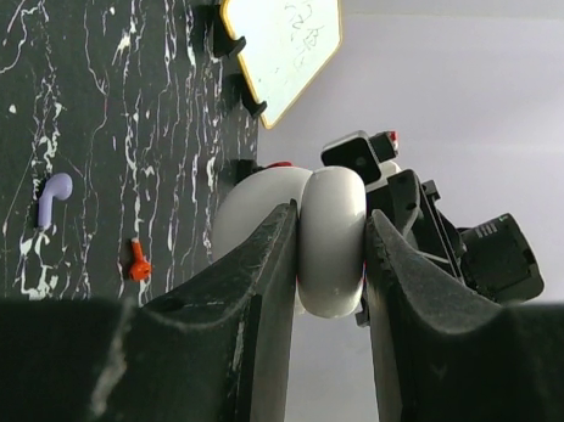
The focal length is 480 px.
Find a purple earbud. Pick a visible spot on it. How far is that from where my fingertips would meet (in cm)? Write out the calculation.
Where the fingertips would meet: at (329, 219), depth: about 14.9 cm
Purple earbud: at (59, 186), depth: about 26.9 cm
Forward = object depth - fingertip depth = 26.9 - 14.9 = 12.0 cm
Right of the fingertips: about -15.6 cm
Down from the fingertips: about -0.3 cm
Distance = sqrt(forward^2 + right^2 + down^2) = sqrt(12.0^2 + (-15.6)^2 + (-0.3)^2) = 19.7 cm
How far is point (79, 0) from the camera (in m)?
0.301
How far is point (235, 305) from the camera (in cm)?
7.5
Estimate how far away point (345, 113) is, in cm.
85.5
